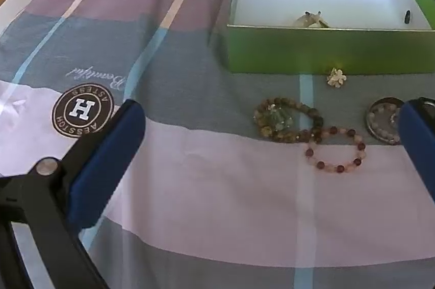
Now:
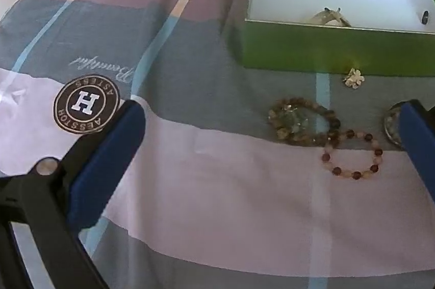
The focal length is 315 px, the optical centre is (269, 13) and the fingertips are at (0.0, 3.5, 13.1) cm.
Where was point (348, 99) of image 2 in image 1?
[331, 98]
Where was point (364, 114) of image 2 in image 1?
[347, 111]
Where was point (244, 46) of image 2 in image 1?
[229, 51]
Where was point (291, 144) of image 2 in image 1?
[276, 141]
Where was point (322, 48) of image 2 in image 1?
[304, 50]
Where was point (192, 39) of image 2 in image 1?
[181, 48]
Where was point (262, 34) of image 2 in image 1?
[246, 39]
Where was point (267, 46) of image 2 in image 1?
[251, 50]
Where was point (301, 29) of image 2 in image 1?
[283, 32]
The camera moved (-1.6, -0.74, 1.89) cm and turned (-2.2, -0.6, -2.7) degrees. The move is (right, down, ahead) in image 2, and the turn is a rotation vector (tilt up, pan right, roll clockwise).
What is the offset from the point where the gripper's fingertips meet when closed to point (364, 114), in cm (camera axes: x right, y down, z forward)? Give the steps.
Match in image 1: (347, 111)
Lens distortion: too large to triangulate
Depth by eye ≈ 31.4 cm
Right of the camera ≈ 10.1 cm
Down from the camera ≈ 10.8 cm
Offset = (right, down, depth) − fingertips = (10.1, 10.8, 31.4) − (0.0, 3.5, 13.1) = (10.1, 7.3, 18.3) cm
Between the fingers? no
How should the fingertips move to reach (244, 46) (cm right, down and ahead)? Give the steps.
Match in image 1: (229, 51)
Lens distortion: small
Without the rotation = (229, 51) rotated by (2.2, 0.6, 2.7) degrees = (231, 37)
Disparity in x = 231 − 244 = -13 px
Pixels from centre = 231 − 269 = -38 px
Depth = (focal length × move right − pixels from centre × move ahead) ÷ disparity = (315 × (-1.6) − (-38) × 1.89) ÷ (-13) = (-504 − (-71.82)) ÷ (-13) = -432.18 ÷ (-13) = 33.2 cm
Right of the camera ≈ -2.8 cm
Down from the camera ≈ 3.5 cm
Offset = (right, down, depth) − fingertips = (-2.8, 3.5, 33.2) − (0.0, 3.5, 13.1) = (-2.8, 0.0, 20.1) cm
Between the fingers? no
